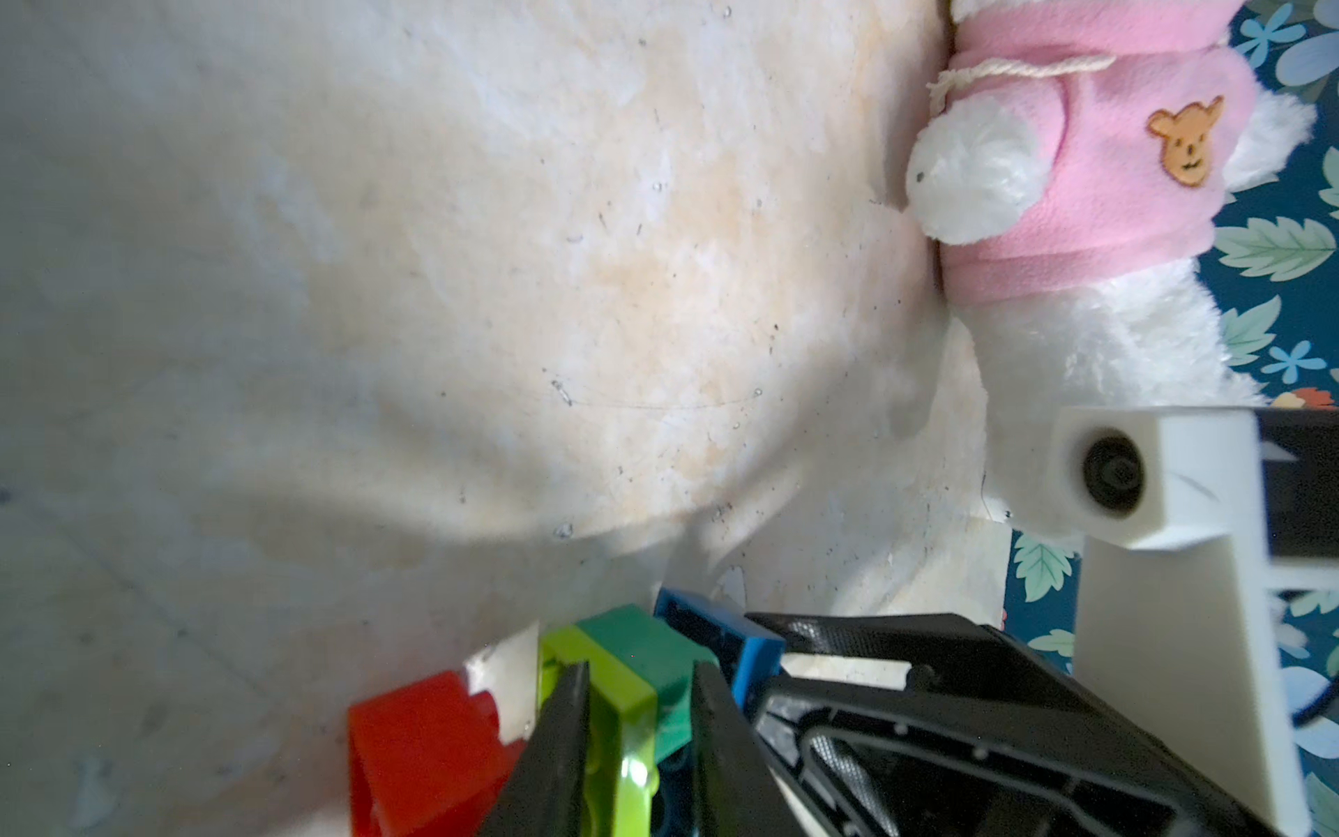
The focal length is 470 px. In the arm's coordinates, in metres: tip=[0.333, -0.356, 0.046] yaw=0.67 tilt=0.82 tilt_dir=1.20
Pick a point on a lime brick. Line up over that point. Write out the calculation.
Lime brick: at (615, 695)
Going straight down, the gripper lands at: (646, 685)
Error right in the picture ≈ -0.008 m
Error up in the picture ≈ 0.001 m
Picture right, in the arm's axes = (cos(yaw), sin(yaw)) = (cos(0.67), sin(0.67)) = (0.784, 0.621)
Picture up, in the arm's axes = (-sin(yaw), cos(yaw)) = (-0.621, 0.784)
Move = error right × picture right + error up × picture up = -0.008 × (0.784, 0.621) + 0.001 × (-0.621, 0.784) = (-0.007, -0.004) m
Target = tip + move = (0.333, -0.356) + (-0.007, -0.004) = (0.326, -0.360) m
Length of the move = √((-0.007)² + (-0.004)²) = 0.008 m
Lined up already (within 0.02 m)? 0.008 < 0.02, so yes
